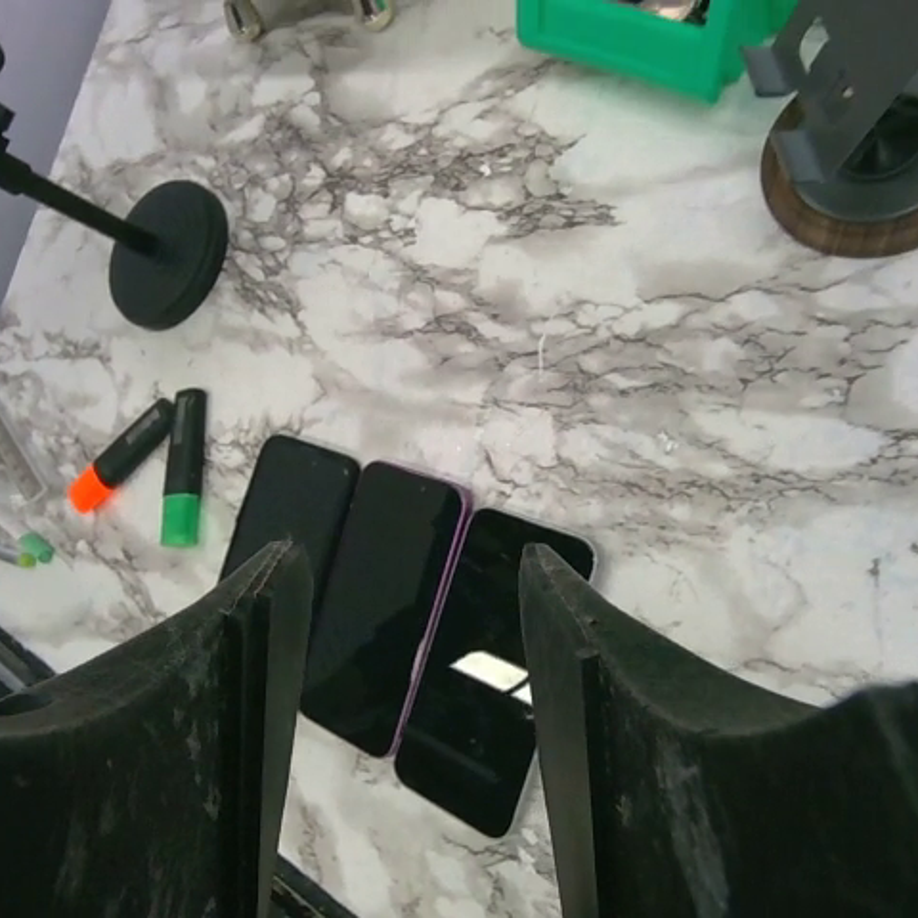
Input: Suppose another picture is butted against this photo's right edge. Is the black phone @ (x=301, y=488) nearer that shared border than the opposite edge? Return JSON.
Output: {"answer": "no"}
Input: Would cropping away the left half of the photo leave the part of the phone stand @ (x=890, y=144) in it? Return JSON.
Output: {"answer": "yes"}
Input: Assuming grippers parked at each side edge of the image and the closer one picks things up, will the left gripper pick up the black phone? Return JSON.
Output: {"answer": "yes"}
Input: If you stood behind the camera looking the way it points, which hand would be on the side of the phone stand @ (x=890, y=144): left or right? Return JSON.
Output: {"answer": "right"}
